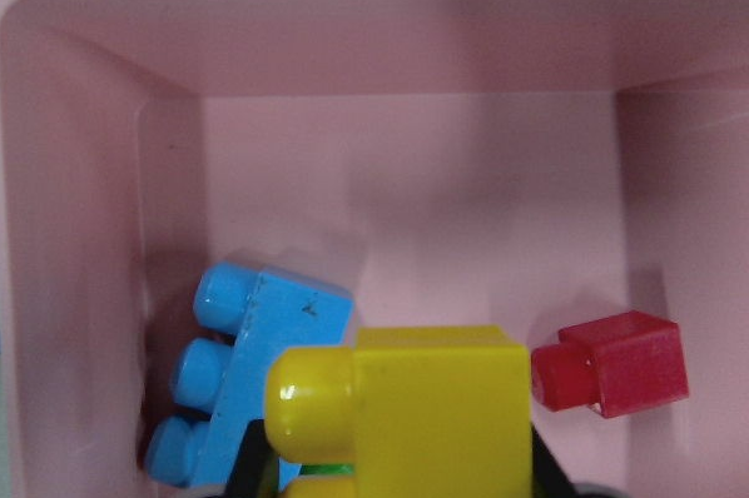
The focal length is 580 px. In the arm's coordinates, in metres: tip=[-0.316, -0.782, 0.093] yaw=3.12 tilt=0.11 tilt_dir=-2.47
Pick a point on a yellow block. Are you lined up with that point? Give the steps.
Yellow block: pixel (425, 407)
Where the gripper would land: (396, 442)
Gap right in the image ≈ 0.003 m
Gap up in the image ≈ 0.019 m
Image right, in the arm's axes = (cos(yaw), sin(yaw)) = (cos(3.12), sin(3.12)) = (-1.000, 0.022)
Image up, in the arm's axes = (-sin(yaw), cos(yaw)) = (-0.022, -1.000)
Move = gap right × image right + gap up × image up = 0.003 × (-1.000, 0.022) + 0.019 × (-0.022, -1.000) = (-0.003, -0.019) m
Goal = tip + move = (-0.316, -0.782) + (-0.003, -0.019) = (-0.319, -0.801) m
Distance to move = √((-0.003)² + (-0.019)²) = 0.019 m
Lined up (within 0.02 m)? 0.019 < 0.02, so yes
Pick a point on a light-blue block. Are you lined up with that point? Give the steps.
Light-blue block: pixel (274, 308)
Where the gripper would land: (396, 442)
Gap right in the image ≈ -0.036 m
Gap up in the image ≈ 0.029 m
Image right, in the arm's axes = (cos(yaw), sin(yaw)) = (cos(3.12), sin(3.12)) = (-1.000, 0.022)
Image up, in the arm's axes = (-sin(yaw), cos(yaw)) = (-0.022, -1.000)
Move = gap right × image right + gap up × image up = -0.036 × (-1.000, 0.022) + 0.029 × (-0.022, -1.000) = (0.035, -0.030) m
Goal = tip + move = (-0.316, -0.782) + (0.035, -0.030) = (-0.281, -0.812) m
Distance to move = √(0.035² + (-0.030)²) = 0.046 m
Lined up (within 0.02 m)? 0.046 ≥ 0.02, so no
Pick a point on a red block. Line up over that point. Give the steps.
Red block: pixel (619, 364)
Where the gripper would land: (396, 442)
Gap right in the image ≈ 0.096 m
Gap up in the image ≈ 0.004 m
Image right, in the arm's axes = (cos(yaw), sin(yaw)) = (cos(3.12), sin(3.12)) = (-1.000, 0.022)
Image up, in the arm's axes = (-sin(yaw), cos(yaw)) = (-0.022, -1.000)
Move = gap right × image right + gap up × image up = 0.096 × (-1.000, 0.022) + 0.004 × (-0.022, -1.000) = (-0.096, -0.002) m
Goal = tip + move = (-0.316, -0.782) + (-0.096, -0.002) = (-0.412, -0.784) m
Distance to move = √((-0.096)² + (-0.002)²) = 0.096 m
Lined up already (within 0.02 m)? 0.096 ≥ 0.02, so no
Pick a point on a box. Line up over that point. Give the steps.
Box: pixel (514, 152)
Where the gripper would land: (396, 442)
Gap right in the image ≈ 0.064 m
Gap up in the image ≈ 0.089 m
Image right, in the arm's axes = (cos(yaw), sin(yaw)) = (cos(3.12), sin(3.12)) = (-1.000, 0.022)
Image up, in the arm's axes = (-sin(yaw), cos(yaw)) = (-0.022, -1.000)
Move = gap right × image right + gap up × image up = 0.064 × (-1.000, 0.022) + 0.089 × (-0.022, -1.000) = (-0.066, -0.088) m
Goal = tip + move = (-0.316, -0.782) + (-0.066, -0.088) = (-0.382, -0.870) m
Distance to move = √((-0.066)² + (-0.088)²) = 0.110 m
Lined up already (within 0.02 m)? 0.110 ≥ 0.02, so no
